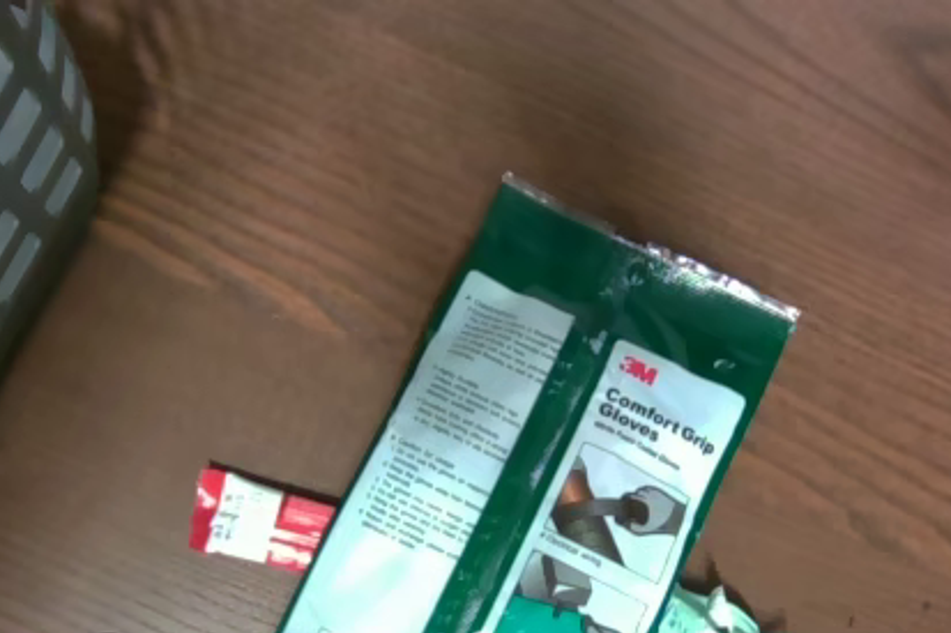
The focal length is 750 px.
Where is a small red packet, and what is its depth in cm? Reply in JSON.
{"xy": [263, 521], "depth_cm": 30.4}
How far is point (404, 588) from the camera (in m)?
0.291
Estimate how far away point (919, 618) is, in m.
0.339
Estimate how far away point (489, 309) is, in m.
0.313
